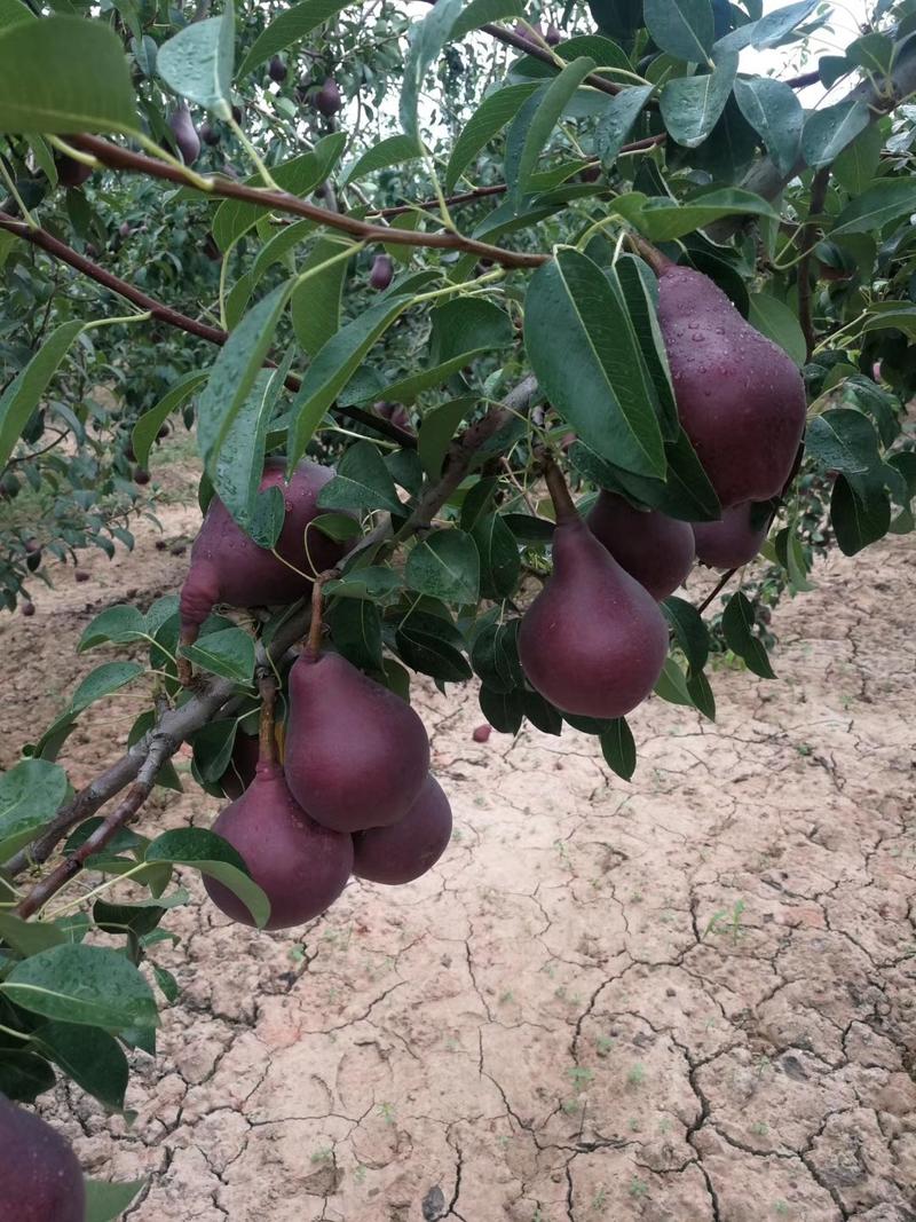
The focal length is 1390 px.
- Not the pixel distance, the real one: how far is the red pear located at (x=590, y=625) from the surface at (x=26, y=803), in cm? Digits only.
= 27.6
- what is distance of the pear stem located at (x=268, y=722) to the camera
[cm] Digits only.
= 74.1
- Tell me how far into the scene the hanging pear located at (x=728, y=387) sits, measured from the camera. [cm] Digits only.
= 57.7
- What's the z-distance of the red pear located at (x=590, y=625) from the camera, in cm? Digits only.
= 67.7
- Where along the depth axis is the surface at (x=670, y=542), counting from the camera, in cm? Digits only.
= 70.9
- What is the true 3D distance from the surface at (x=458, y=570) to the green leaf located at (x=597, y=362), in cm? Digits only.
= 16.7
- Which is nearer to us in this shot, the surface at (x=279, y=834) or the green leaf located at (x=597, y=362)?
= green leaf located at (x=597, y=362)
